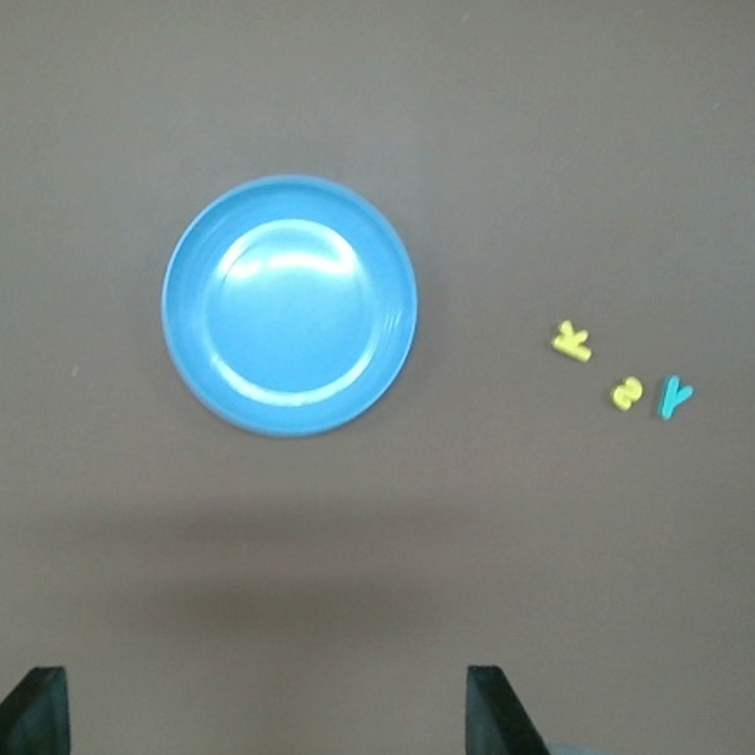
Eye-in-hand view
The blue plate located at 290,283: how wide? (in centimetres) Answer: 19.7
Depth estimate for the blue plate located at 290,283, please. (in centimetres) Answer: 53.9
